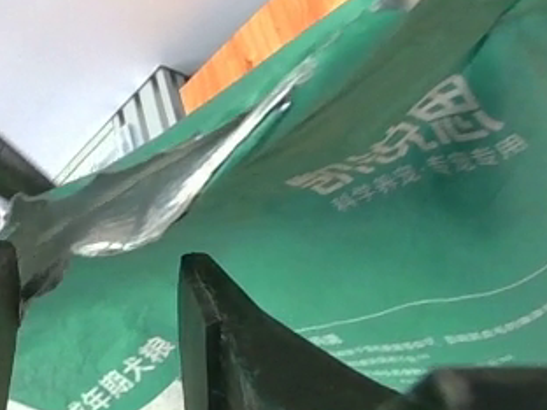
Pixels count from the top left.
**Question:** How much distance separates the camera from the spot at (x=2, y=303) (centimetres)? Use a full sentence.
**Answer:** The spot at (x=2, y=303) is at a depth of 12 cm.

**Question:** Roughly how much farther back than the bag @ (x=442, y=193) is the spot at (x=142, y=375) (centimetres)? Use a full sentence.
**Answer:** Relative to the bag @ (x=442, y=193), the spot at (x=142, y=375) is further back by 7 cm.

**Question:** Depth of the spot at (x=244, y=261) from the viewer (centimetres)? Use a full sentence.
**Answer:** The z-distance from the camera to the spot at (x=244, y=261) is 16 cm.

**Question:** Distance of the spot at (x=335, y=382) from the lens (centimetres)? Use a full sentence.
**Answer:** The spot at (x=335, y=382) sits 8 cm from the camera.

